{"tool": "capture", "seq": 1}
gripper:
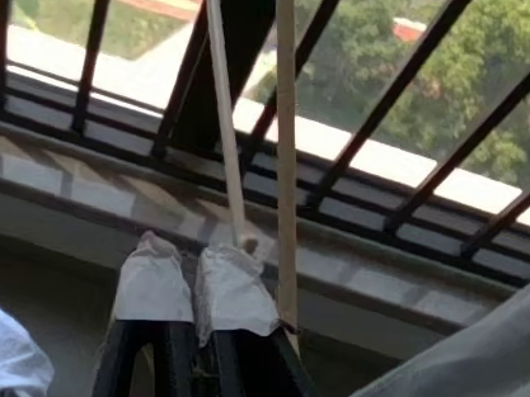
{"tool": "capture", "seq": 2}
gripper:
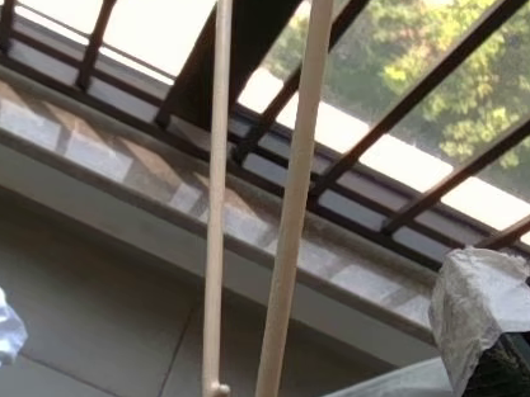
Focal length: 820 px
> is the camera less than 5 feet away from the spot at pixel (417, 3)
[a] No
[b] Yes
b
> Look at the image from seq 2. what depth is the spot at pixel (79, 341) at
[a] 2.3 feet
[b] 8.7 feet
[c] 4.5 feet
c
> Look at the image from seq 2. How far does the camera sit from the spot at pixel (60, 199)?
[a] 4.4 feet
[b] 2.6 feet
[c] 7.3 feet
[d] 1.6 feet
a
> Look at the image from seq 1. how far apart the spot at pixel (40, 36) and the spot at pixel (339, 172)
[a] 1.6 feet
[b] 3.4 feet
a
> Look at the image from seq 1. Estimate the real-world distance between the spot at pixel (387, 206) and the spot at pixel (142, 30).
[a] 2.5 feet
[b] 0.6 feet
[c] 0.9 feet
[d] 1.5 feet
d
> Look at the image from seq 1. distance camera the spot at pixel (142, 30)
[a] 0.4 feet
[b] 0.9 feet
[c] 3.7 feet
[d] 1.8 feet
c
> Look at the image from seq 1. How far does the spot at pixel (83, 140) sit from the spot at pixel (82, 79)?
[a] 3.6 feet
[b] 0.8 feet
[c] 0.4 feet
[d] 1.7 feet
c
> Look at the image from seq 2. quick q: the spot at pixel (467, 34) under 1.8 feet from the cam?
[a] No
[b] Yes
a
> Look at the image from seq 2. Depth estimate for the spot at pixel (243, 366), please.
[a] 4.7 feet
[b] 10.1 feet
a
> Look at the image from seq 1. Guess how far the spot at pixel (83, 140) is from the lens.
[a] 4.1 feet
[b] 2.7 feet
a
